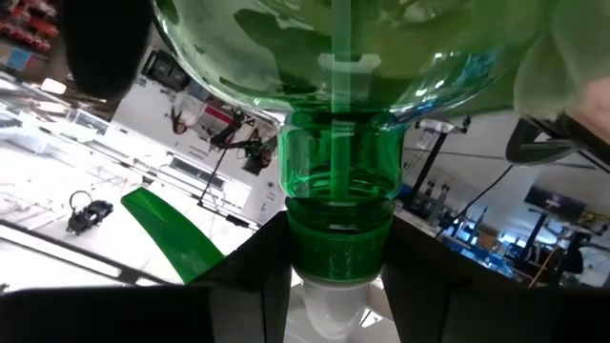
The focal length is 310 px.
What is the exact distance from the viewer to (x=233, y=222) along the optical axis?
4447 mm

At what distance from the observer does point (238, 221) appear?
4.511 metres

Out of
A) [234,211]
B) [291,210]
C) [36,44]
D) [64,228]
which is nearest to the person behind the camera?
[291,210]

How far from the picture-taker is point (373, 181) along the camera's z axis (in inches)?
3.21

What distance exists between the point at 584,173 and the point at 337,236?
3.484 m

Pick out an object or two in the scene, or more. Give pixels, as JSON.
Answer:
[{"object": "green spray bottle", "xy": [334, 87]}]

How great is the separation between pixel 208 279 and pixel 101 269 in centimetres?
312.3

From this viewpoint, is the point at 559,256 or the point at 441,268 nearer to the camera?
the point at 441,268

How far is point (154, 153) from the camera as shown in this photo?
15.046 feet

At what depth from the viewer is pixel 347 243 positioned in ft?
0.270

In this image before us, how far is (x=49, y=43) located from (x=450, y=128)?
358.7 centimetres

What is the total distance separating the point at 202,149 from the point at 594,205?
4829 millimetres

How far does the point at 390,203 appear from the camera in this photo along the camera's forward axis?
87 millimetres

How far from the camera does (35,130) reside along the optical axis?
3.971 m

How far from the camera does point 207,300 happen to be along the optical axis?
0.121 ft

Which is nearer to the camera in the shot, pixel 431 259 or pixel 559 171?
pixel 431 259

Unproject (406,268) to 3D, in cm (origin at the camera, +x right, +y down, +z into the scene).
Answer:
(2.5, 2.4, 7.7)

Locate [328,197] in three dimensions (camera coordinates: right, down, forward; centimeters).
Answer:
(0.5, 0.6, 8.2)
